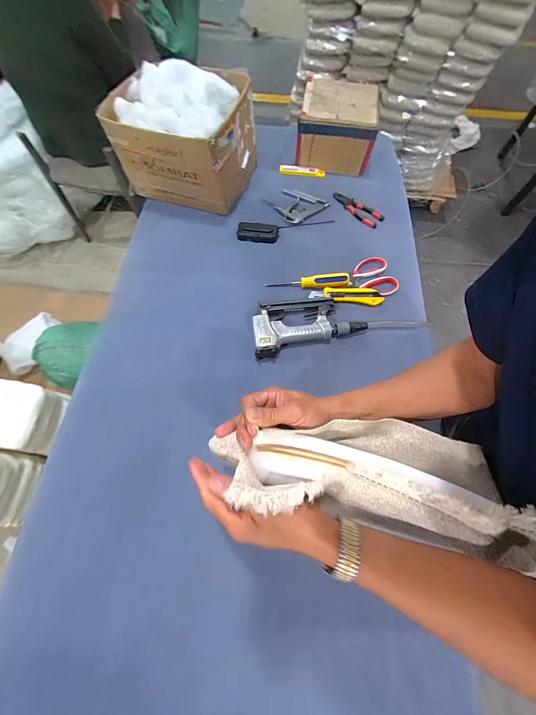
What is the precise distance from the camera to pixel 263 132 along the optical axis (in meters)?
0.86

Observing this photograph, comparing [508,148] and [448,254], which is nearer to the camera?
[448,254]

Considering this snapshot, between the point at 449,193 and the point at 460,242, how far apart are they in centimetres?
34.3

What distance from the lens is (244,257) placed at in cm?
70.4

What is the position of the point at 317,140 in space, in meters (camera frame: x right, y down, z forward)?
(0.134, -0.596, 0.732)

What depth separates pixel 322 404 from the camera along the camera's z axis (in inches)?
13.63

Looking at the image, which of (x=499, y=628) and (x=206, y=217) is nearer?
(x=499, y=628)

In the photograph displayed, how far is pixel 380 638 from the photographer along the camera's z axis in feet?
1.42

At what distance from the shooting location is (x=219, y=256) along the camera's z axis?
0.70m

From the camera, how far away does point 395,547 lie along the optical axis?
27.6 cm

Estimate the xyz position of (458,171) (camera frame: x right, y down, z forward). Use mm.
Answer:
(1404, -1382, 1988)

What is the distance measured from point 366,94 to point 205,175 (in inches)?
20.64

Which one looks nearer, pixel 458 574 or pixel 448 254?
pixel 458 574

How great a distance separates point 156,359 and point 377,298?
20.68 inches

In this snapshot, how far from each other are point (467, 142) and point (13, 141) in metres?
2.84

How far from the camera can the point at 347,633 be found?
43.8 cm

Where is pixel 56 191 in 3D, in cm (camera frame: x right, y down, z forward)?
(-113.7, -89.4, 141.9)

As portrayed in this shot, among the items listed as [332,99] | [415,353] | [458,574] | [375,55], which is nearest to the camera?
[458,574]

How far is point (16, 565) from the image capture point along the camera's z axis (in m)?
0.47

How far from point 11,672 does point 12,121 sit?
6.447 ft

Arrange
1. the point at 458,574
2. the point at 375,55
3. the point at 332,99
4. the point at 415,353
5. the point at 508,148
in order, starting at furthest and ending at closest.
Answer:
the point at 508,148
the point at 375,55
the point at 332,99
the point at 415,353
the point at 458,574

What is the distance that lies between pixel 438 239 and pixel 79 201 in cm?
224.3

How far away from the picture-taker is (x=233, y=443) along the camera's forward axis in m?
0.32
